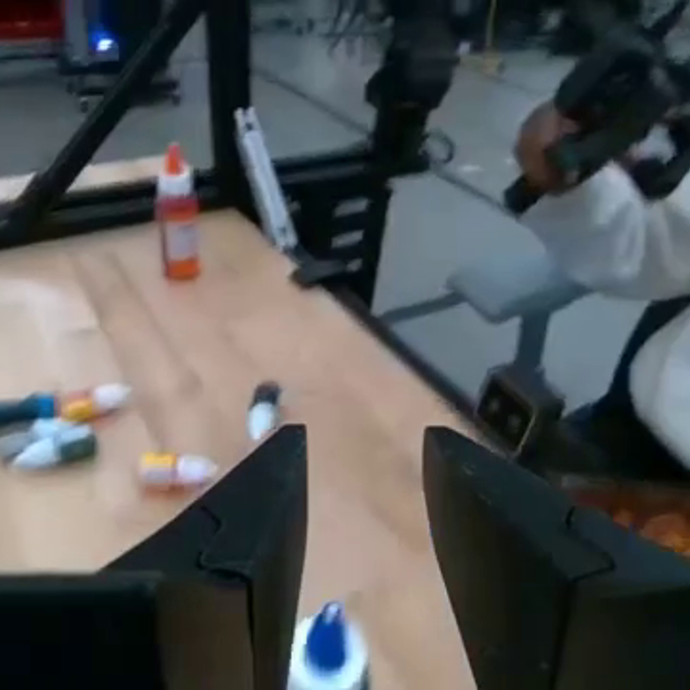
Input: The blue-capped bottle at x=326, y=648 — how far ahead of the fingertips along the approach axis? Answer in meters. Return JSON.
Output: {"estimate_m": 0.059}
